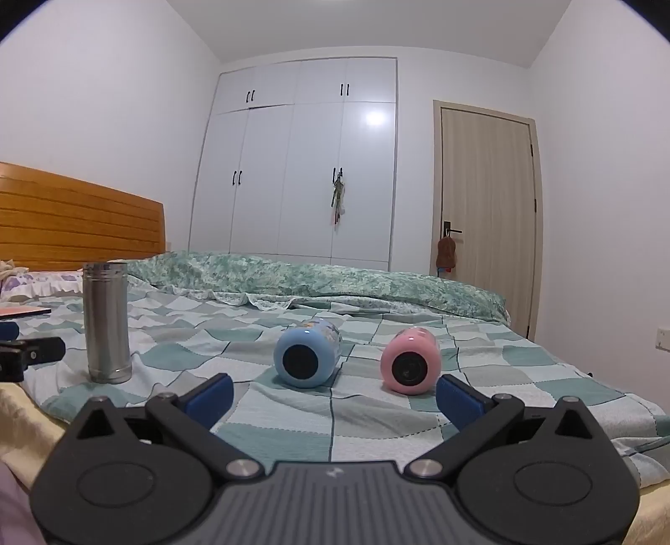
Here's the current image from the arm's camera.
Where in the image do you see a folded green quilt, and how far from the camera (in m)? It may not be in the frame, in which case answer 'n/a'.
[318, 281], 1.2 m

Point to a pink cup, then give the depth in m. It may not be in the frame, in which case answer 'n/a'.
[411, 360], 0.4 m

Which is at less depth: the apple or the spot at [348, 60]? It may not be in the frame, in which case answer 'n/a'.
n/a

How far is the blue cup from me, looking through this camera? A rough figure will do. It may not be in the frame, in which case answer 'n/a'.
Approx. 0.4 m

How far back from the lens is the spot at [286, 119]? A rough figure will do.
Approx. 2.4 m

